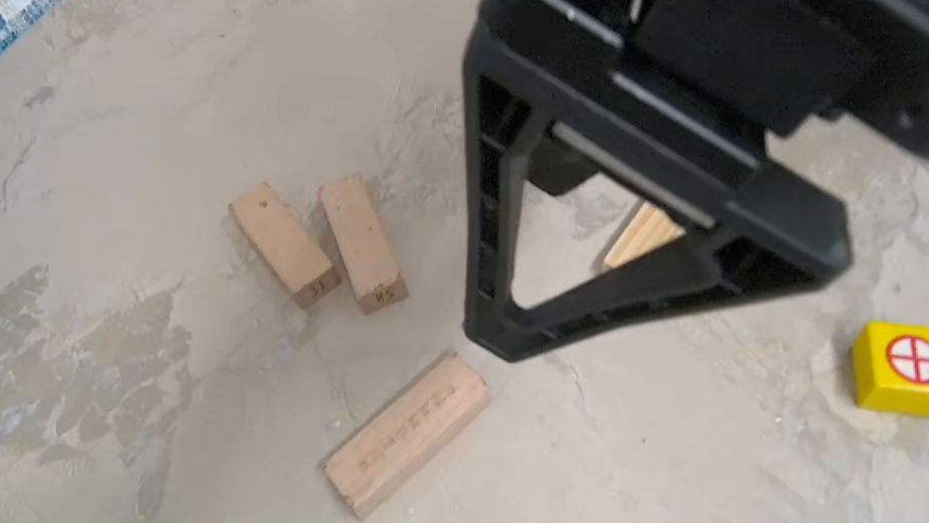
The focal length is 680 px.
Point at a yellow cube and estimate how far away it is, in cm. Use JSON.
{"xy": [903, 359], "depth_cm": 26.9}
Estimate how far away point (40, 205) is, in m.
0.415
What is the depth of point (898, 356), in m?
0.270
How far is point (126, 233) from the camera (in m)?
0.393
